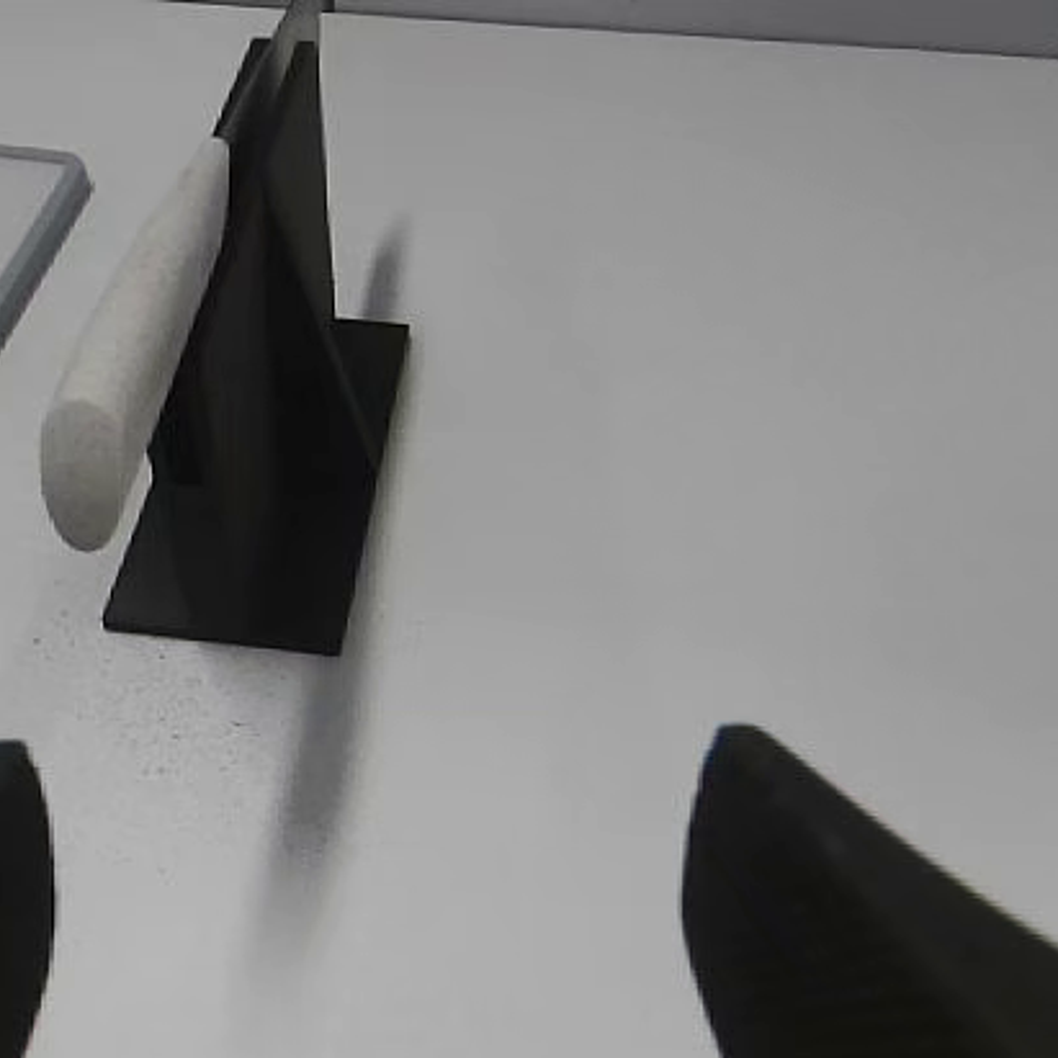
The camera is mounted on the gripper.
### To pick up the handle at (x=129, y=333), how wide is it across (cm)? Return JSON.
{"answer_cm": 2.1}

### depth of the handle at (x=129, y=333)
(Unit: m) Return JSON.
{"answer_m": 0.273}

